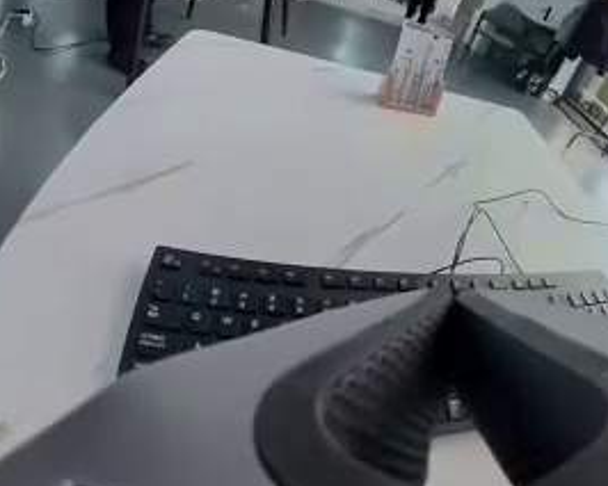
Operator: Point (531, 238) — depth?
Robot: 36.0 centimetres
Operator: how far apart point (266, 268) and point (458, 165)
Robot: 30.7 centimetres
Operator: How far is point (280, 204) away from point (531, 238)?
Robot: 29.1 centimetres
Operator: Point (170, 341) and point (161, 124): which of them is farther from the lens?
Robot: point (161, 124)
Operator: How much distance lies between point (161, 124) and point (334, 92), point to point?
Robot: 25.8 centimetres
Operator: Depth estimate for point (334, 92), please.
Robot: 50.7 centimetres
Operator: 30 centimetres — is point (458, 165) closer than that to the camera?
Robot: no
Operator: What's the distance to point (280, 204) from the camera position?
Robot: 35.0 centimetres
